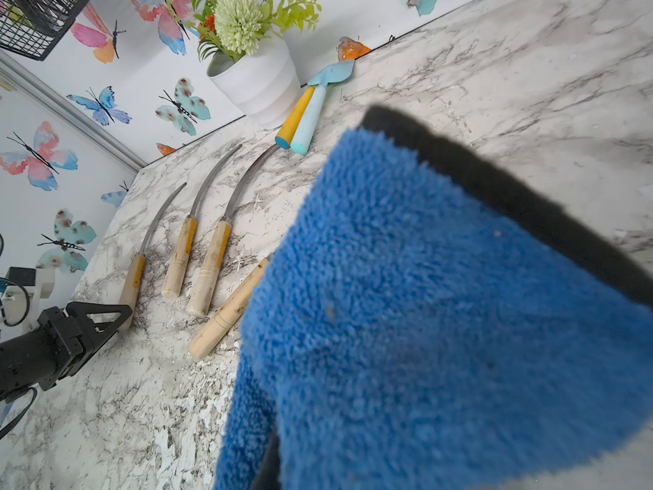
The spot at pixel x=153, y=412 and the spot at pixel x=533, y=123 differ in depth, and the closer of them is the spot at pixel x=533, y=123.
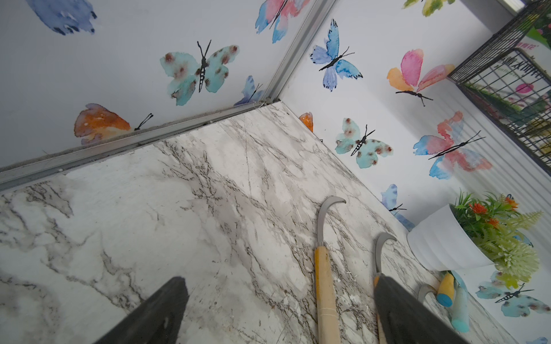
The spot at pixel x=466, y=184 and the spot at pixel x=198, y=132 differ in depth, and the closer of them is the spot at pixel x=198, y=132.
